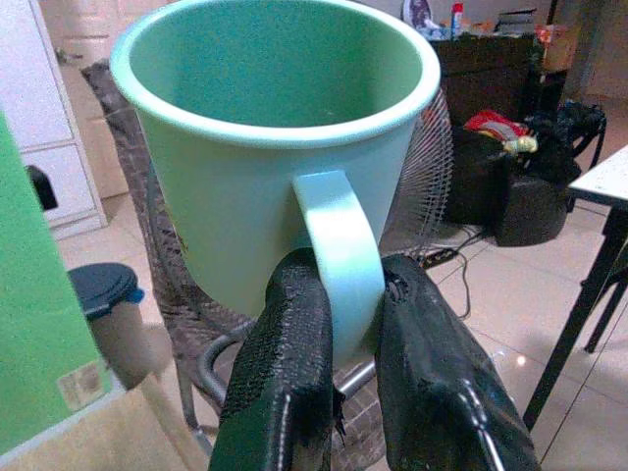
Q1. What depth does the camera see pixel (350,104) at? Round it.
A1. 14 centimetres or so.

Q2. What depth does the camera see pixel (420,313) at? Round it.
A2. 7 centimetres or so.

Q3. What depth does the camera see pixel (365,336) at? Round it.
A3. 8 centimetres or so.

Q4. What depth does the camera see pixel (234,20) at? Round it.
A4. 12 centimetres or so.

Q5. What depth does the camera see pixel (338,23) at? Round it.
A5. 12 centimetres or so.

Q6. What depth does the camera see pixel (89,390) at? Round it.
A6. 24 centimetres or so.

